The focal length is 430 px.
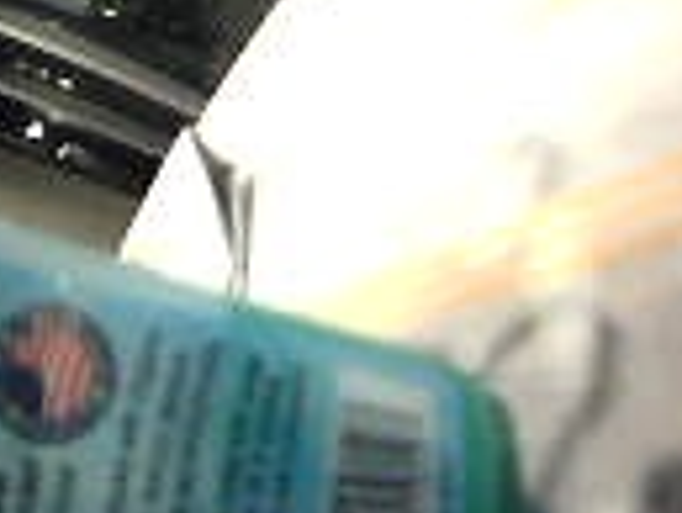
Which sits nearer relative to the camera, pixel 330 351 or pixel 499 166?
pixel 330 351

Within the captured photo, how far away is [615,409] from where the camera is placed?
0.068 m

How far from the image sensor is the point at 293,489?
0.057 meters

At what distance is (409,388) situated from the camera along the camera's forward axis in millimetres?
75

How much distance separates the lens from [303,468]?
2.32 inches

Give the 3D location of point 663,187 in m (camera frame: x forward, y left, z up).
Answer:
(0.076, -0.070, 0.016)

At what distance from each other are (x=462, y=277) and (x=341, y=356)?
5.2 centimetres

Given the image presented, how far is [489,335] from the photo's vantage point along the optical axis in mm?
98

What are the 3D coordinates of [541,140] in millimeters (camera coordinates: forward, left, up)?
(108, -55, 32)

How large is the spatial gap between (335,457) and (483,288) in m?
0.060

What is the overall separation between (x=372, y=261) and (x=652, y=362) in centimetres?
9.2

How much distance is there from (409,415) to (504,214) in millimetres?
62

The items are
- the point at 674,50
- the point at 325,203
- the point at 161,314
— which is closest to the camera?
the point at 161,314

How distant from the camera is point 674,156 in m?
0.076

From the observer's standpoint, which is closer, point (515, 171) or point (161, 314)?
point (161, 314)

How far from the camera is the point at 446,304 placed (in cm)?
11.1

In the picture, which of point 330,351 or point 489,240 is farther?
point 489,240

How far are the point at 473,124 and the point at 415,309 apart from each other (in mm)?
63

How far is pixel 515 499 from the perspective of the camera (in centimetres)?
7.6

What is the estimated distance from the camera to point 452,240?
11.9cm

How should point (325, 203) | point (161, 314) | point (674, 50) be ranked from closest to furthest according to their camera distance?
point (161, 314) < point (674, 50) < point (325, 203)

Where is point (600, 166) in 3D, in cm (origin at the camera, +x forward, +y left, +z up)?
(9.1, -6.2, 2.2)
